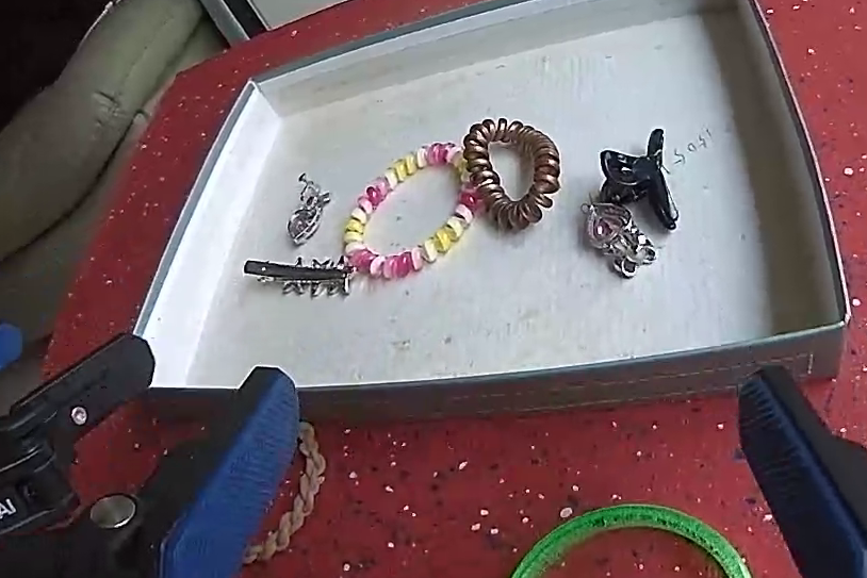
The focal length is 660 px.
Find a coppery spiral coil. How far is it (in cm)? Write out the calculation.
Location: (536, 147)
Edge pixels: (476, 188), (556, 147)
Size in the image = sqrt((556 - 476)^2 + (188 - 147)^2) = 90 px
Physical size ≈ 3.8 cm
Depth = focal length * physical size / size in the image = 660 * 3.8 / 90 = 27.9 cm
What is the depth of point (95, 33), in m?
0.92
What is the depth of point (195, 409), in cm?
25.1
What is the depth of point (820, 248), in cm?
19.2
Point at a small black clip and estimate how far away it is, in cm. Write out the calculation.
Location: (631, 176)
Edge pixels: (600, 189), (666, 178)
Size in the image = sqrt((666 - 600)^2 + (189 - 178)^2) = 67 px
Physical size ≈ 2.5 cm
Depth = focal length * physical size / size in the image = 660 * 2.5 / 67 = 24.6 cm
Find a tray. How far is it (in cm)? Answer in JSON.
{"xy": [524, 320], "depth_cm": 24.1}
